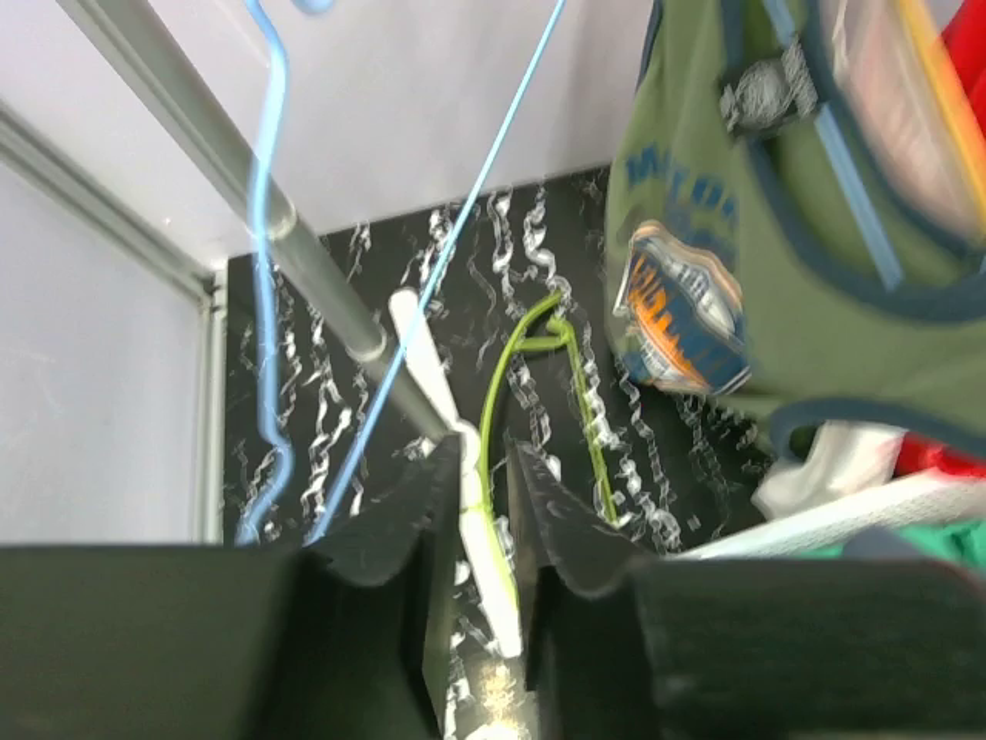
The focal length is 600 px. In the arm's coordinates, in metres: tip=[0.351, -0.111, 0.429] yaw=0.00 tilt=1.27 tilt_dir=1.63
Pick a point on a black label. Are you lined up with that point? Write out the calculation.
Black label: at (772, 93)
Spot straight below the gripper: (573, 580)
Gap right in the picture: about 0.119 m
Gap up in the picture: about 0.196 m
Picture right, in the arm's axes = (cos(yaw), sin(yaw)) = (cos(0.00), sin(0.00)) = (1.000, 0.000)
Picture up, in the arm's axes = (-sin(yaw), cos(yaw)) = (0.000, 1.000)
Move = gap right * picture right + gap up * picture up = 0.119 * (1.000, 0.000) + 0.196 * (0.000, 1.000) = (0.119, 0.196) m
Goal = tip + move = (0.351, -0.111) + (0.119, 0.196) = (0.470, 0.085) m
Distance to move = sqrt(0.119^2 + 0.196^2) = 0.229 m
Lined up (within 0.02 m)? 0.229 >= 0.02, so no
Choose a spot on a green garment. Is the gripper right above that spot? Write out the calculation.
Green garment: at (747, 299)
Spot straight below the gripper: (573, 580)
Gap right in the picture: about 0.129 m
Gap up in the picture: about 0.160 m
Picture right, in the arm's axes = (cos(yaw), sin(yaw)) = (cos(0.00), sin(0.00)) = (1.000, 0.000)
Picture up, in the arm's axes = (-sin(yaw), cos(yaw)) = (0.000, 1.000)
Move = gap right * picture right + gap up * picture up = 0.129 * (1.000, 0.000) + 0.160 * (0.000, 1.000) = (0.129, 0.160) m
Goal = tip + move = (0.351, -0.111) + (0.129, 0.160) = (0.480, 0.049) m
Distance to move = sqrt(0.129^2 + 0.160^2) = 0.206 m
Lined up (within 0.02 m)? 0.206 >= 0.02, so no
